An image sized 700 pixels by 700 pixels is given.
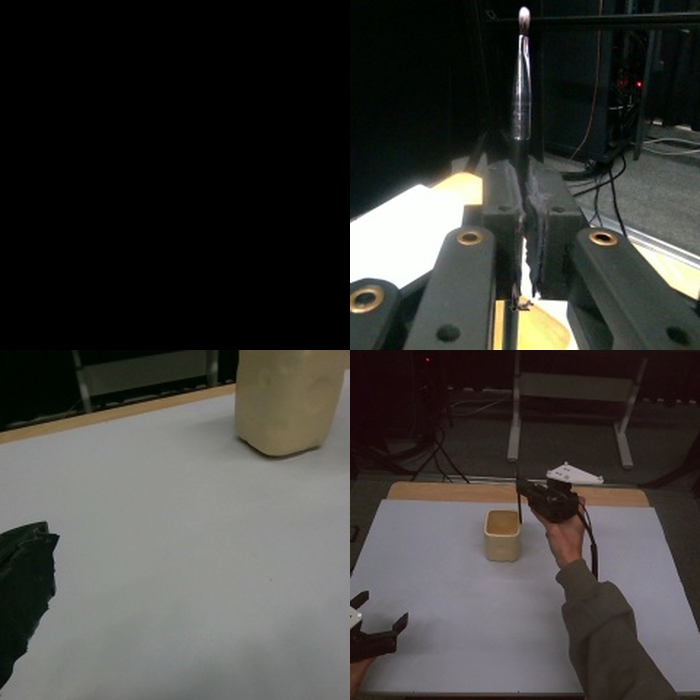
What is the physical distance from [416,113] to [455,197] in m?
0.440

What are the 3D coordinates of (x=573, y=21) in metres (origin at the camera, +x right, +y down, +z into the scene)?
(0.152, -0.491, 1.033)

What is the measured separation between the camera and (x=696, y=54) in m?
1.814

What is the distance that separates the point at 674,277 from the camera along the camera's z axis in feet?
1.263

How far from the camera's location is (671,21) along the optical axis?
2.942 ft

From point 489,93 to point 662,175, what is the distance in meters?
0.938

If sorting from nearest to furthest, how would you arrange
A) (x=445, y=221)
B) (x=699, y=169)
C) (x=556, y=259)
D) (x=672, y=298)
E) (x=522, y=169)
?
(x=672, y=298), (x=556, y=259), (x=522, y=169), (x=445, y=221), (x=699, y=169)

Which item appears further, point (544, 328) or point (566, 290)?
point (544, 328)

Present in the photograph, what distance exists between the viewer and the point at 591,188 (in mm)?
1582

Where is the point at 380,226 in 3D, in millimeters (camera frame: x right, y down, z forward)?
(-219, 78, 455)

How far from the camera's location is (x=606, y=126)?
4.971 ft

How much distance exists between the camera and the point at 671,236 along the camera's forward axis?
50.60 inches

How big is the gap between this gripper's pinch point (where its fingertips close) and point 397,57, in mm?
804

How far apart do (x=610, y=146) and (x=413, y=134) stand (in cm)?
107.8

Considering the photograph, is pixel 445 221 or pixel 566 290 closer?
pixel 566 290

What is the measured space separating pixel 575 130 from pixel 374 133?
1043mm

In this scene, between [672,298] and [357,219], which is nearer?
[672,298]

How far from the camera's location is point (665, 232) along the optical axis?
1.307 m

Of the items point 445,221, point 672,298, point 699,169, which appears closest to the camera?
point 672,298

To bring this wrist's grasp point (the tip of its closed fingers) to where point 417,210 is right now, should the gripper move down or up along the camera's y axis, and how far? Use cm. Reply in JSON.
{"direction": "down", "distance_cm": 5.0}

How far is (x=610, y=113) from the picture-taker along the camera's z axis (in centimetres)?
153.7

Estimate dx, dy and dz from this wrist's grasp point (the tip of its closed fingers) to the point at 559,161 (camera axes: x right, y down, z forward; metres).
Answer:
(0.187, -0.083, 1.673)

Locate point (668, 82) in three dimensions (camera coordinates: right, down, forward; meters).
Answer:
(0.826, -0.540, 1.953)

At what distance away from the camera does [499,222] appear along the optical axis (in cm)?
7.8

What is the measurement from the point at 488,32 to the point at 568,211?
1373mm

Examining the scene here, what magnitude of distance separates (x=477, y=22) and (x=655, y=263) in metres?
1.151

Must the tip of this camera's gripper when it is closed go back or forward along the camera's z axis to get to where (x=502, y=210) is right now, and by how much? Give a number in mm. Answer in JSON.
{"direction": "back", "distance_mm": 32}
